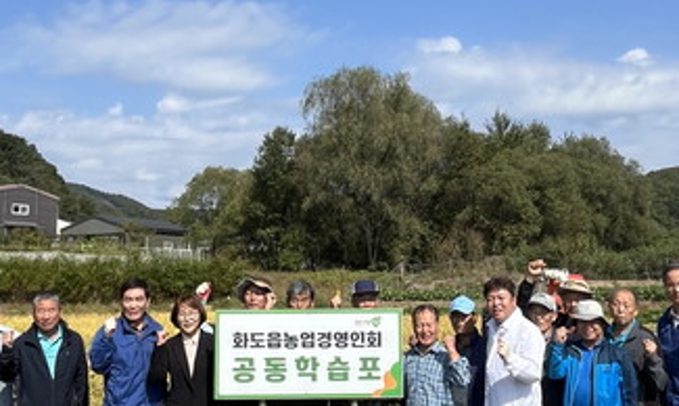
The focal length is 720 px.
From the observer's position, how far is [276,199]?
155 feet

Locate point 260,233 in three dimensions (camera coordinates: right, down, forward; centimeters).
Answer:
(-511, 196, 4628)

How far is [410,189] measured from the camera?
38911 mm

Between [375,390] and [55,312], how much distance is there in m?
2.29

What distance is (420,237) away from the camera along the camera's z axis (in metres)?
40.4

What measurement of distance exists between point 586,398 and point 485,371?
634mm

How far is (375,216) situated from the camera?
39566mm

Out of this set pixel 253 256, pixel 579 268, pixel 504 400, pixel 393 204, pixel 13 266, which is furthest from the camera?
pixel 253 256

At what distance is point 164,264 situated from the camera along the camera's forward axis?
80.8 feet

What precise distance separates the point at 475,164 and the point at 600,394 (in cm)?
3915

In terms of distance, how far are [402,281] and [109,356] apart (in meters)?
26.0

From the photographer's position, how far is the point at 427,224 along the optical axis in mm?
40915

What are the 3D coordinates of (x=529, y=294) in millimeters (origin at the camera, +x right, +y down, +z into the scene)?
(1720, 823, 6507)

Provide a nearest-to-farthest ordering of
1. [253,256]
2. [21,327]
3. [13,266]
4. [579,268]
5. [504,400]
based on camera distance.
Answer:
1. [504,400]
2. [21,327]
3. [13,266]
4. [579,268]
5. [253,256]

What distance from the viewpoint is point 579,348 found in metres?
4.62

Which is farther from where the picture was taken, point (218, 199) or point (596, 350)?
point (218, 199)

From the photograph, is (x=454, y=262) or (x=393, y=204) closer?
(x=454, y=262)

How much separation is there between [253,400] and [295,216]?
1547 inches

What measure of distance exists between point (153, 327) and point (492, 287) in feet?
7.98

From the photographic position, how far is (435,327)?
4889mm

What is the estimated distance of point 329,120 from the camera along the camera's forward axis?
40399mm

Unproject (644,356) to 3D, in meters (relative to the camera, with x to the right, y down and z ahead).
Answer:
(1.91, 0.96, 4.50)

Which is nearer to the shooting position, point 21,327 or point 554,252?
point 21,327
